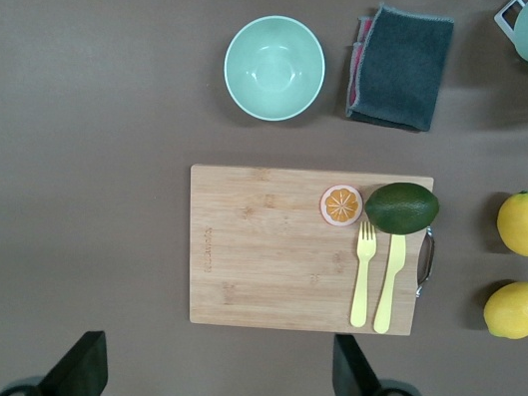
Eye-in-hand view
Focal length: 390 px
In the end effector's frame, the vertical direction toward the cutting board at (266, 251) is down.
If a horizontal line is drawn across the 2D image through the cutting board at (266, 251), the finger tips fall below it.
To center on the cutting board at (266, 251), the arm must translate right.
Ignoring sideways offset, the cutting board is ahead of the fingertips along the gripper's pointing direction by 15.0 in.
